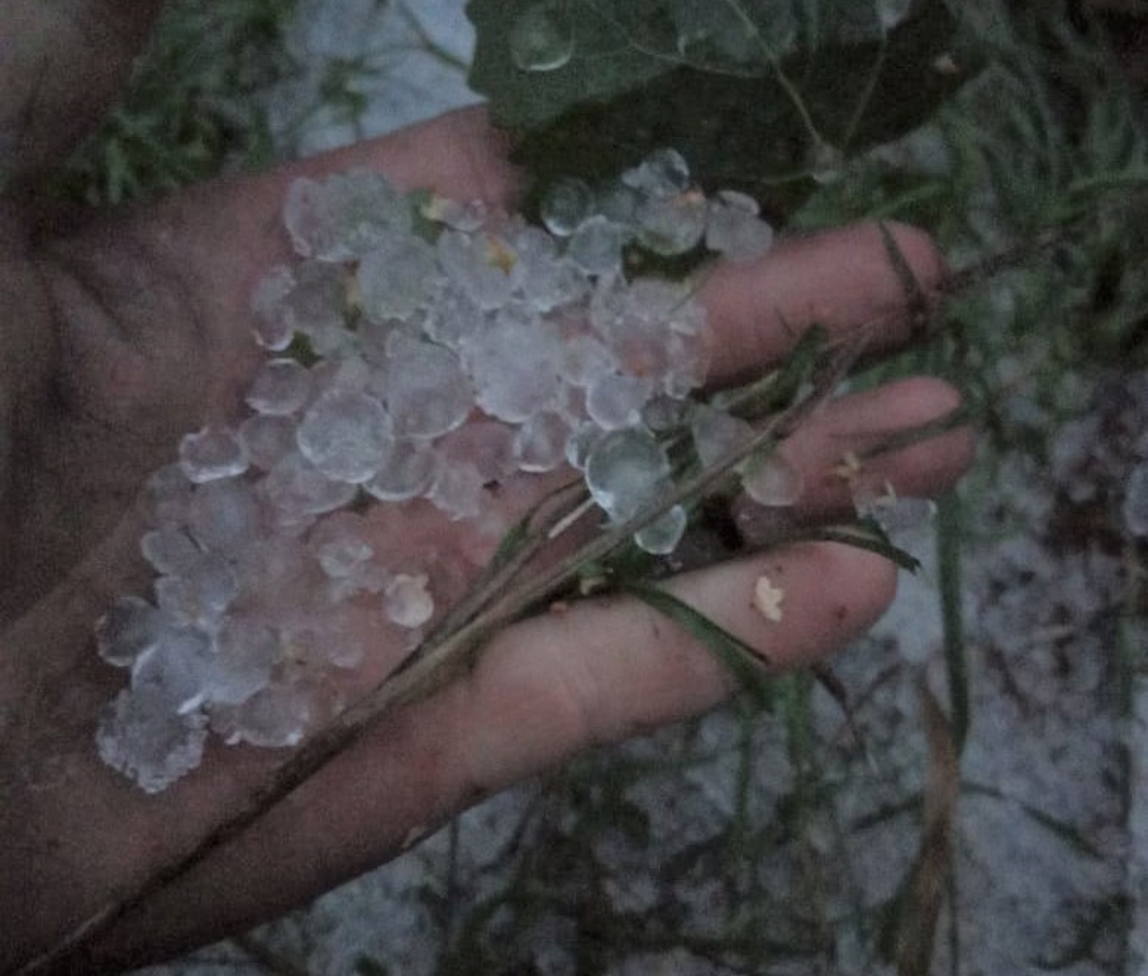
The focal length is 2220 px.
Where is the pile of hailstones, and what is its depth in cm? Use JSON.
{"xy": [403, 422], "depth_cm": 28.5}
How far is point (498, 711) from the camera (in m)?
0.283
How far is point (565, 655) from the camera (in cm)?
28.3
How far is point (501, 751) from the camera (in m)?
0.284
